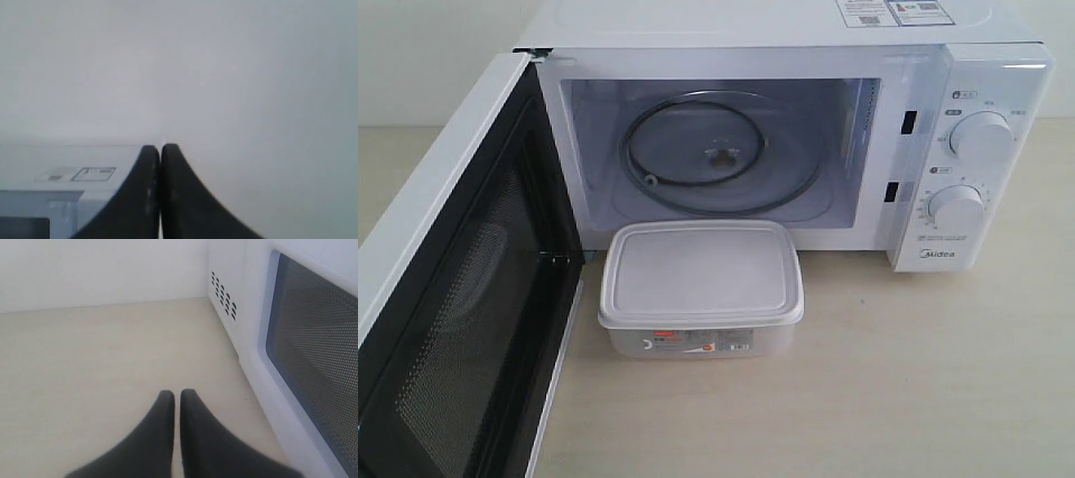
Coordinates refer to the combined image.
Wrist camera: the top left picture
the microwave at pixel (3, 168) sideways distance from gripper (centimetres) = left by 22
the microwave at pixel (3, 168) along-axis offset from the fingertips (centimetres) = 31
